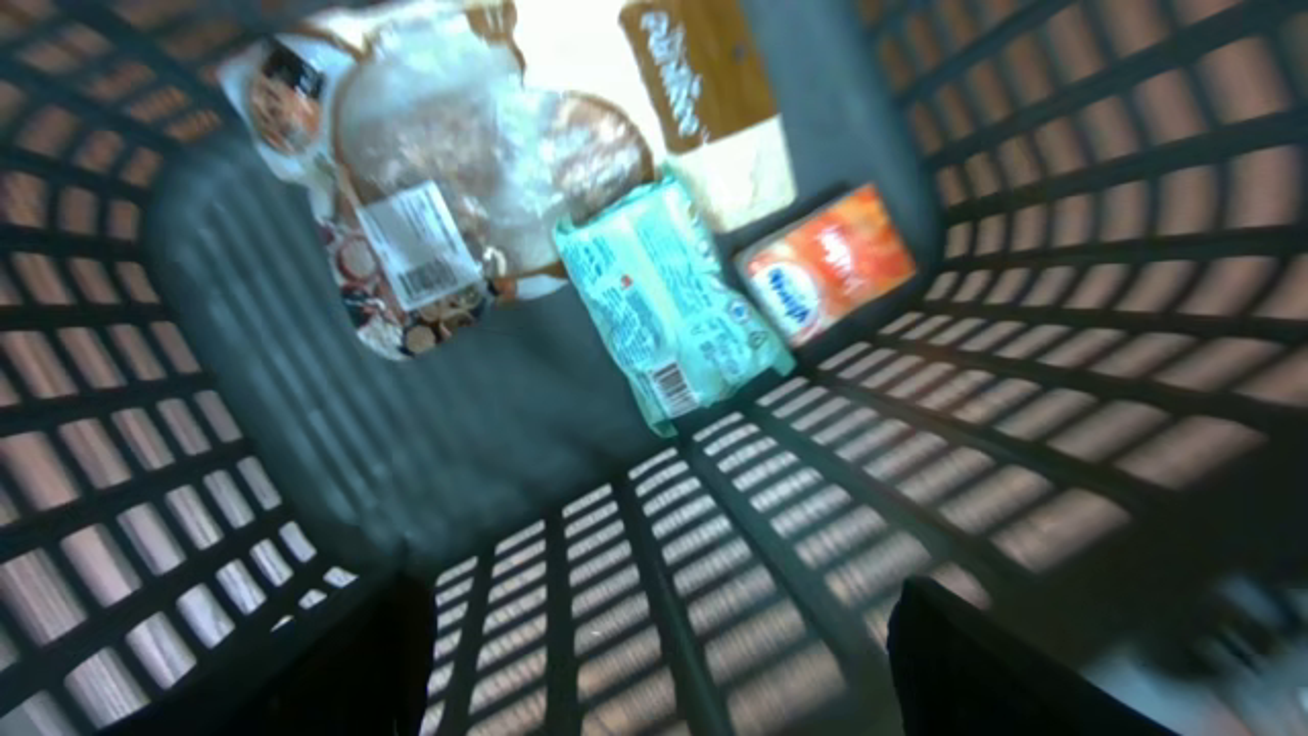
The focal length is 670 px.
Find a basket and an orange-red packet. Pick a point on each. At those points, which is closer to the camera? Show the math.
Basket: at (1104, 187), depth ≈ 25.2 cm
Orange-red packet: at (828, 268), depth ≈ 32.9 cm
Depths: 25.2 < 32.9
Answer: basket
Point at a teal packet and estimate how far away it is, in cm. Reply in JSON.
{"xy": [675, 297], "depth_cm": 32.5}
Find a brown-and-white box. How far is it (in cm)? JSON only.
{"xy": [706, 72], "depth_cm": 31.5}
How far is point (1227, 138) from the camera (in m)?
0.205
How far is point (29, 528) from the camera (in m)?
0.195
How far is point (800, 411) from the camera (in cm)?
29.6
